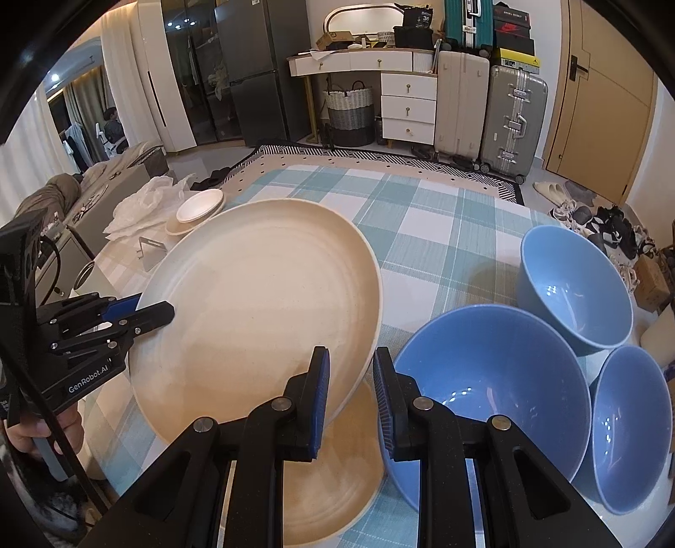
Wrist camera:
Q1. Which is the more faraway one, the point at column 168, row 291 or the point at column 433, row 177?
A1. the point at column 433, row 177

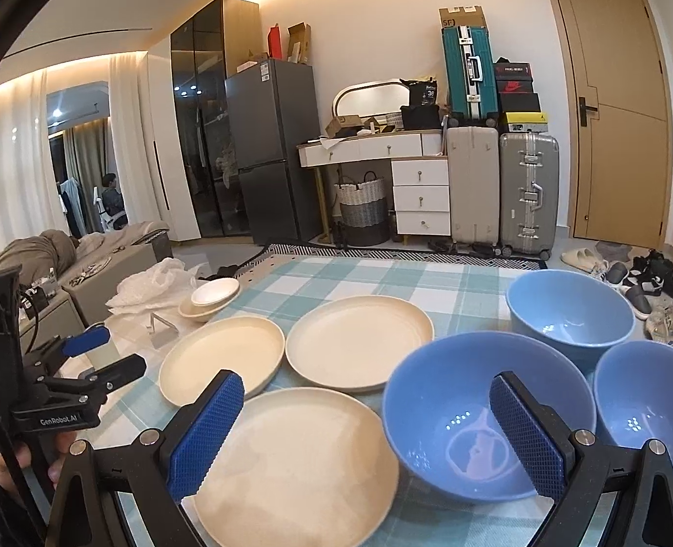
Q2. Which is the more faraway one, the point at column 294, row 72 or the point at column 448, row 124?
A2. the point at column 294, row 72

